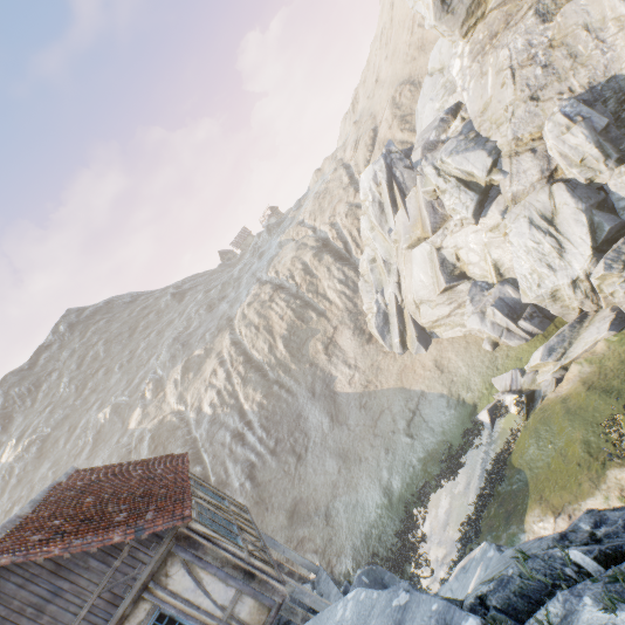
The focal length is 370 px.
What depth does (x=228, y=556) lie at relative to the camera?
878cm

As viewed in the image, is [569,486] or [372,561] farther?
[372,561]

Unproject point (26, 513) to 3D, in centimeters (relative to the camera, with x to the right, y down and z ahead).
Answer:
(-701, 491, 964)

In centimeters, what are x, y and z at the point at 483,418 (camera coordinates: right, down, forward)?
(941, 574, 2038)

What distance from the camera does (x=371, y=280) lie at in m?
35.5

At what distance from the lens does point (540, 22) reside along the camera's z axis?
18703 mm

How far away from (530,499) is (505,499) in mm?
1711

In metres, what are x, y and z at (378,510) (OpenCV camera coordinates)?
(4.10, 12.08, 23.26)

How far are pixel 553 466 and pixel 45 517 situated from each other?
16903 millimetres

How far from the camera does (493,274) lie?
22.9m

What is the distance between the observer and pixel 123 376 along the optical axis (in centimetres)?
7464

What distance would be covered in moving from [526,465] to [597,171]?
549 inches

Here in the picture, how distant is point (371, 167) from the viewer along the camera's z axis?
3212 centimetres

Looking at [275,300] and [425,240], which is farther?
[275,300]

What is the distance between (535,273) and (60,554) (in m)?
21.5

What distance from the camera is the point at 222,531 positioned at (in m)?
10.1

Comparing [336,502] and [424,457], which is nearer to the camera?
[424,457]

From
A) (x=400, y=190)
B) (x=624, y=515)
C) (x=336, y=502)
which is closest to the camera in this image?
(x=624, y=515)

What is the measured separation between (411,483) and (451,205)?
1763 centimetres

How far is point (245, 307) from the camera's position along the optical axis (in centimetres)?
5266

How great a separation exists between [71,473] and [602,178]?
83.2 feet

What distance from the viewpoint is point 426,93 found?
33895mm

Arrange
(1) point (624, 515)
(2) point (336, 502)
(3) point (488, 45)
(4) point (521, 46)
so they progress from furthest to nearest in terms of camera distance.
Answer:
(2) point (336, 502), (3) point (488, 45), (4) point (521, 46), (1) point (624, 515)
